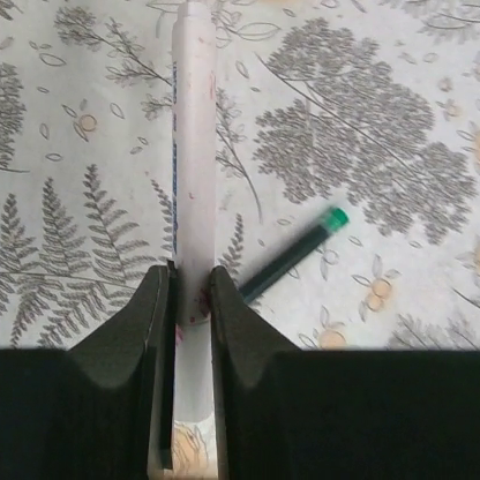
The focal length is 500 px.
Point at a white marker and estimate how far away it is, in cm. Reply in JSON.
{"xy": [195, 98], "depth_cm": 14.1}
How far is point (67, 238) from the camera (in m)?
0.222
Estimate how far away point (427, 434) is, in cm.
3.0
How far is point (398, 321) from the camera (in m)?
0.248
